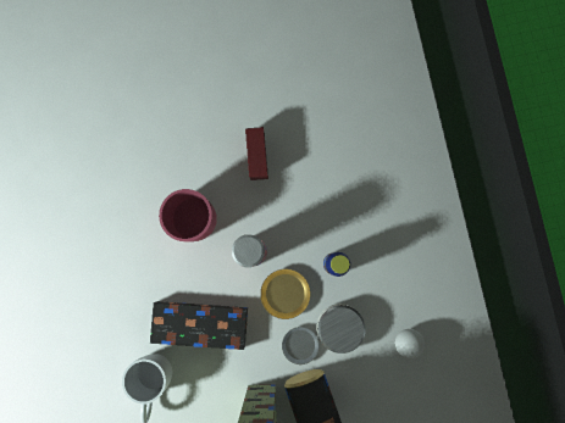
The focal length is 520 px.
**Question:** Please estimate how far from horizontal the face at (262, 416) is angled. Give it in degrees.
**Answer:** 90

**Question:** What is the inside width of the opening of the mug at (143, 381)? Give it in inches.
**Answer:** 2.6

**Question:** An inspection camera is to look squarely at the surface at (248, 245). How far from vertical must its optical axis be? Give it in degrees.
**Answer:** 0

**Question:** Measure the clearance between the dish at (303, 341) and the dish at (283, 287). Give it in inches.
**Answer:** 0.7

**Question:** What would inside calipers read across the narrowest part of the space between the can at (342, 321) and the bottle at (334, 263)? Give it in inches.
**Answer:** 2.0

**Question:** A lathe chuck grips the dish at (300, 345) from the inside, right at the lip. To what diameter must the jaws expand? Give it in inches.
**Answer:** 2.6

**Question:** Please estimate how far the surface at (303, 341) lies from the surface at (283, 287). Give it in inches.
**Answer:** 4.2

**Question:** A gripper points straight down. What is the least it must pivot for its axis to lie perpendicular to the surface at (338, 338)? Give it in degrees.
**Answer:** 0

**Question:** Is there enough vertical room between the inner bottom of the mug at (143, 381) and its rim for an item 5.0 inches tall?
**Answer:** No.

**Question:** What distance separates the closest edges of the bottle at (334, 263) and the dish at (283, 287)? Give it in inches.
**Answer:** 1.6

